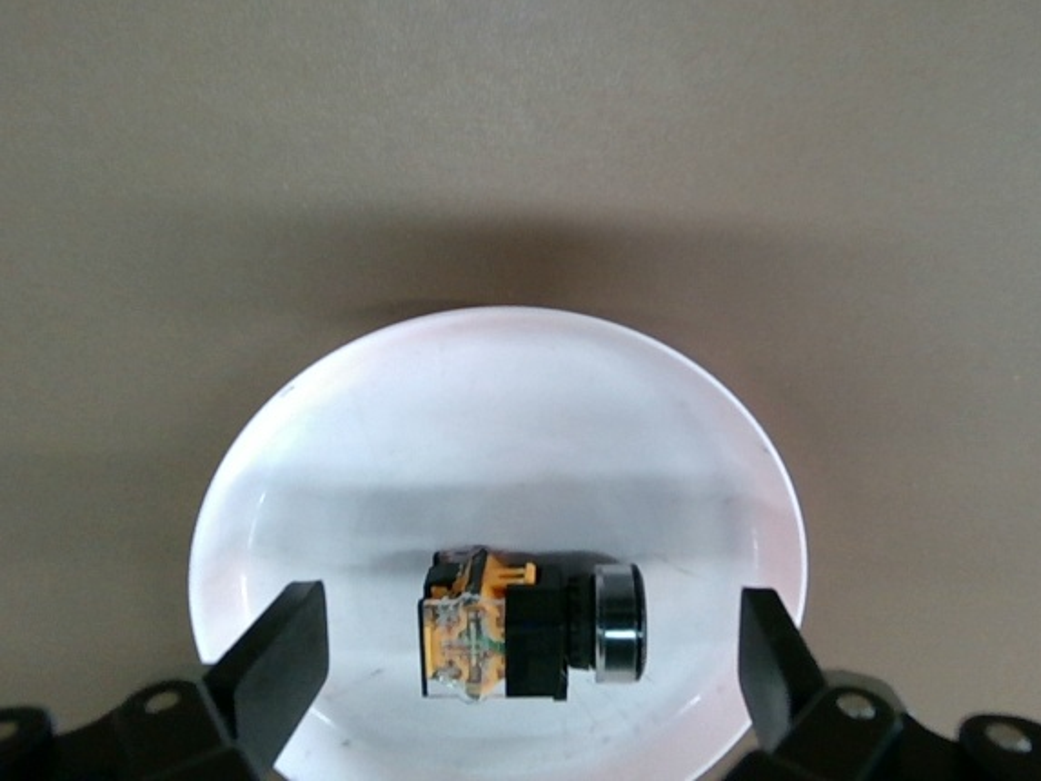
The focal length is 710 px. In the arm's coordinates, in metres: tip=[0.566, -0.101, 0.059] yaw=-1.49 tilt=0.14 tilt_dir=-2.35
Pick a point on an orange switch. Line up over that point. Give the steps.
Orange switch: pixel (529, 623)
Going straight down, the gripper lands at: (532, 495)
Error right in the image ≈ -0.002 m
Error up in the image ≈ -0.028 m
Image right, in the arm's axes = (cos(yaw), sin(yaw)) = (cos(-1.49), sin(-1.49)) = (0.081, -0.997)
Image up, in the arm's axes = (-sin(yaw), cos(yaw)) = (0.997, 0.081)
Move = error right · image right + error up · image up = -0.002 · (0.081, -0.997) + (-0.028) · (0.997, 0.081) = (-0.028, 0.000) m
Goal = tip + move = (0.566, -0.101) + (-0.028, 0.000) = (0.538, -0.101) m
Distance to move = √((-0.028)² + 0.000²) = 0.028 m
Lined up already (within 0.02 m)? 0.028 ≥ 0.02, so no
